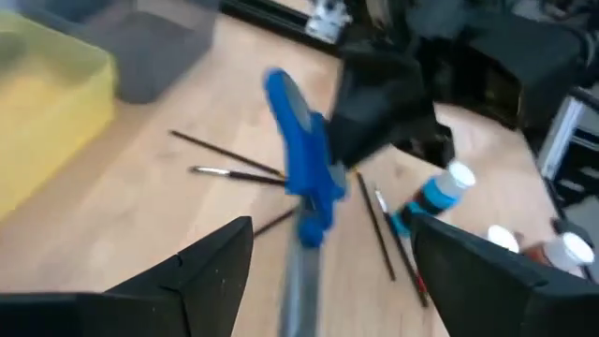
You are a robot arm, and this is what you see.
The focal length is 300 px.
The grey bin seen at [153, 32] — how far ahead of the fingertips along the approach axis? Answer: 36.4 centimetres in the pointing direction.
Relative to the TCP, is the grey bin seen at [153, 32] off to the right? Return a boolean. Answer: False
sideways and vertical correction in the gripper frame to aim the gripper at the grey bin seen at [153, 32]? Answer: You'd move 22.0 centimetres to the left and 9.5 centimetres up.
